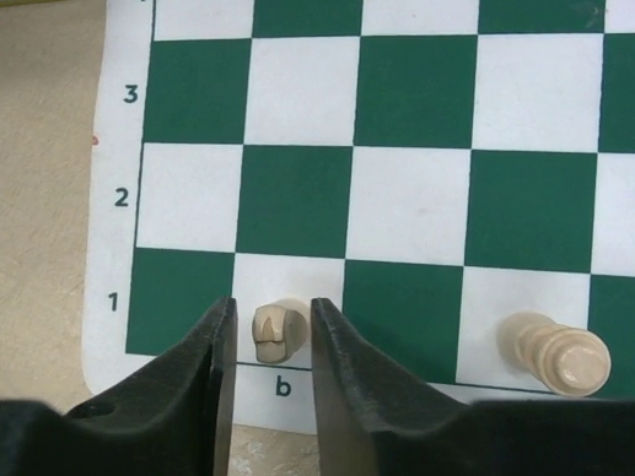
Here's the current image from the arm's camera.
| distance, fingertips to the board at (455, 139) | 7.9 cm. |
